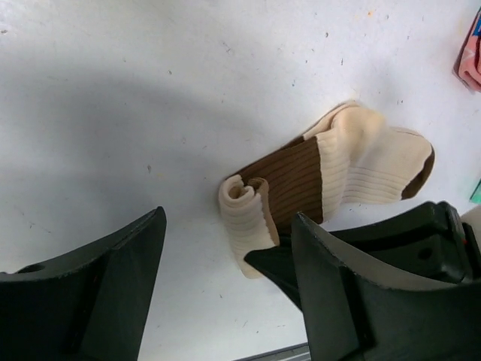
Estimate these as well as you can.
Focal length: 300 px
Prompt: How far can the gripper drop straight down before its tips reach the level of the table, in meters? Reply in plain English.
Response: The fingertips are 0.041 metres off the table.

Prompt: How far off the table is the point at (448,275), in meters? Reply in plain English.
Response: Measured up from the table, the point at (448,275) is at 0.117 metres.

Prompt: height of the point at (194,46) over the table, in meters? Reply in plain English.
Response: The point at (194,46) is 0.000 metres above the table.

